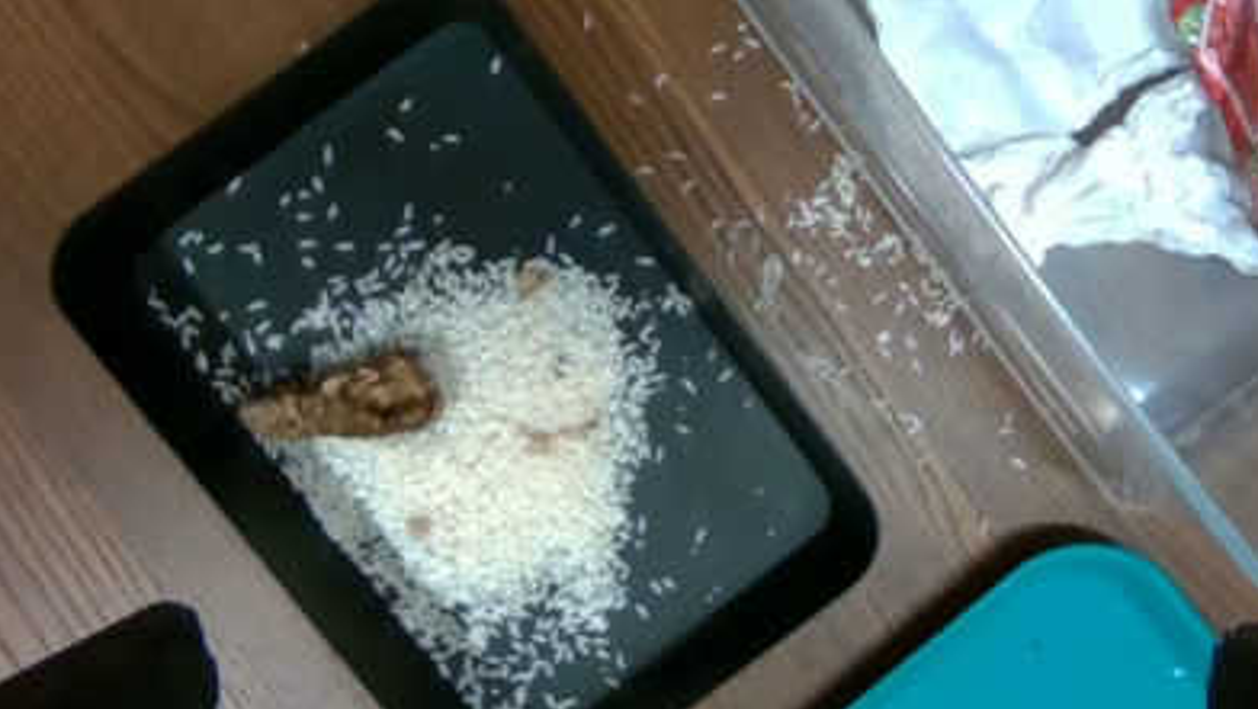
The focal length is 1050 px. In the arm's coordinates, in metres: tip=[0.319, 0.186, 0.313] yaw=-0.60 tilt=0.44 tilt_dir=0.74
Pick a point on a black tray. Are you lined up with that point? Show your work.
Black tray: at (495, 168)
Where the gripper would land: (628, 358)
Error right in the image ≈ -0.052 m
Error up in the image ≈ 0.072 m
Image right, in the arm's axes = (cos(yaw), sin(yaw)) = (cos(-0.60), sin(-0.60)) = (0.825, -0.565)
Image up, in the arm's axes = (-sin(yaw), cos(yaw)) = (0.565, 0.825)
Move = error right × image right + error up × image up = -0.052 × (0.825, -0.565) + 0.072 × (0.565, 0.825) = (-0.002, 0.089) m
New position = tip + move = (0.319, 0.186) + (-0.002, 0.089) = (0.317, 0.275) m
Distance to move = √((-0.002)² + 0.089²) = 0.089 m
Lined up (within 0.02 m)? 0.089 ≥ 0.02, so no
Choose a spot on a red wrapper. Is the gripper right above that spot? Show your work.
Red wrapper: at (1237, 4)
Where the gripper would land: (628, 358)
Error right in the image ≈ 0.219 m
Error up in the image ≈ 0.135 m
Image right, in the arm's axes = (cos(yaw), sin(yaw)) = (cos(-0.60), sin(-0.60)) = (0.825, -0.565)
Image up, in the arm's axes = (-sin(yaw), cos(yaw)) = (0.565, 0.825)
Move = error right × image right + error up × image up = 0.219 × (0.825, -0.565) + 0.135 × (0.565, 0.825) = (0.257, -0.012) m
New position = tip + move = (0.319, 0.186) + (0.257, -0.012) = (0.576, 0.174) m
Distance to move = √(0.257² + (-0.012)²) = 0.257 m
Lined up (within 0.02 m)? 0.257 ≥ 0.02, so no
